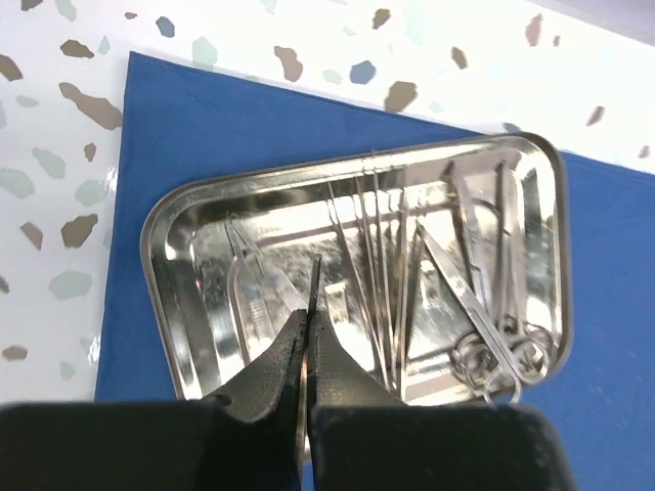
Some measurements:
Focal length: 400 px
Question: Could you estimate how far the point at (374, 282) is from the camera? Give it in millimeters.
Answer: Around 235 millimeters.

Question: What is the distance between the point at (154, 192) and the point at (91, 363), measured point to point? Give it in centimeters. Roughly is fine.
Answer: Around 10 centimeters.

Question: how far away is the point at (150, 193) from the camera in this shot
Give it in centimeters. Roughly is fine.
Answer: Around 19 centimeters.

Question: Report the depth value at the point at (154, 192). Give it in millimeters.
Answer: Around 195 millimeters.

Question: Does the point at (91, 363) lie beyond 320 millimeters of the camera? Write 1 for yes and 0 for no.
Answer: 0

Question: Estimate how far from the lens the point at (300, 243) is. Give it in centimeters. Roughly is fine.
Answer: Around 22 centimeters.

